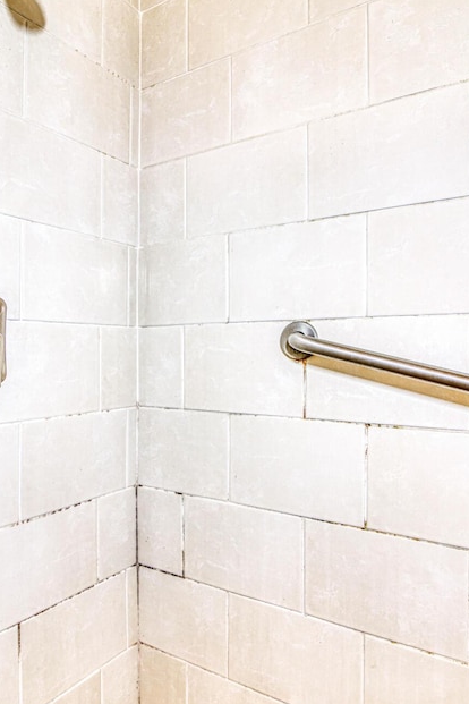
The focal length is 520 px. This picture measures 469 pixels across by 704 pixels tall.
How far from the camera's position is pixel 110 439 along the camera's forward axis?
1.10 metres

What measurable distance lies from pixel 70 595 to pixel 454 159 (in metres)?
1.04

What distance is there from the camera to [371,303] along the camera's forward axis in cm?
91

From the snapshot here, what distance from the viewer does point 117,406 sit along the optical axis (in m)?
1.12

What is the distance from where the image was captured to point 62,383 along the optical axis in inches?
38.9

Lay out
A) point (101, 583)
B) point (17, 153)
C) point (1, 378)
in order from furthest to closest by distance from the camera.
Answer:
point (101, 583) > point (17, 153) > point (1, 378)

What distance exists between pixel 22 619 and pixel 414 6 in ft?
4.06

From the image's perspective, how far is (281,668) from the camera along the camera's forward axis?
38.9 inches

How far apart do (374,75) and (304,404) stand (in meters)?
0.58

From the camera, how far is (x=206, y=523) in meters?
1.08

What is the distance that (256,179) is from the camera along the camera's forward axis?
102cm

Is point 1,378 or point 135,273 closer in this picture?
point 1,378

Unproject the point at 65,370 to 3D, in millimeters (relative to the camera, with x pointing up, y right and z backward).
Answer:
(-35, -327, -994)

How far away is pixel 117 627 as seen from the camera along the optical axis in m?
1.12

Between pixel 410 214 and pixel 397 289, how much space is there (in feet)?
0.41

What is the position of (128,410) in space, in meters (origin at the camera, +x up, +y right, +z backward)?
(-0.13, -0.24, -1.15)

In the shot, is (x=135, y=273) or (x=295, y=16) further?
(x=135, y=273)

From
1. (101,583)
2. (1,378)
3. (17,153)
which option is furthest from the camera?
(101,583)

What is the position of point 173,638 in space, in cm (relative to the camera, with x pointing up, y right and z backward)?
(-62, -13, -112)

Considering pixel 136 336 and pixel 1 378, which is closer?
pixel 1 378

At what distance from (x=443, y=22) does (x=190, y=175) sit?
515mm

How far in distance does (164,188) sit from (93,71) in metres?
0.27

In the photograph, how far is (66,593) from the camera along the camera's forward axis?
995mm
